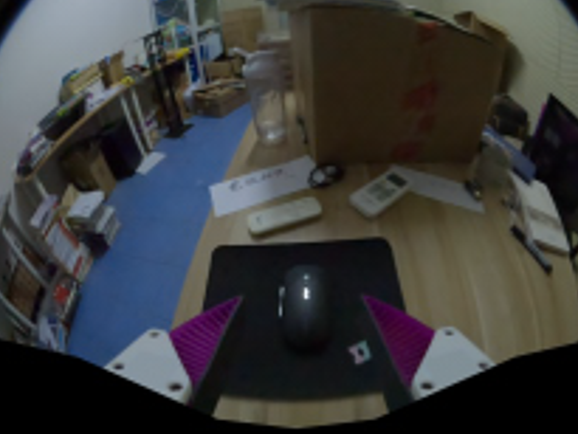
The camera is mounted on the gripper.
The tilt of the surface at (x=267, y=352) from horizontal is 1°.
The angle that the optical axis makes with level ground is 47°.
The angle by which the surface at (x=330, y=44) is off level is 89°.
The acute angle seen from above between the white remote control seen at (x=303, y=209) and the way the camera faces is 76°.
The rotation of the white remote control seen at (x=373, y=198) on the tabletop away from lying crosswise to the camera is 33°.
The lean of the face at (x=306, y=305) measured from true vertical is 85°.
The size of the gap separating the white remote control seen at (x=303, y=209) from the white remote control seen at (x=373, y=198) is 4.9 cm.
